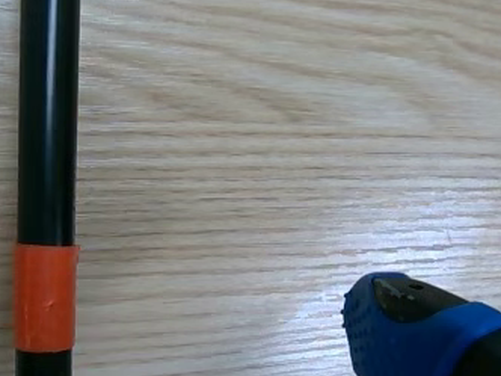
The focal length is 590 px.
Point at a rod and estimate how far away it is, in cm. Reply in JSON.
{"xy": [50, 354], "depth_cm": 13.3}
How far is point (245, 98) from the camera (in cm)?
15.6
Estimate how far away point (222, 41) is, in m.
0.152
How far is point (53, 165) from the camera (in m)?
0.129
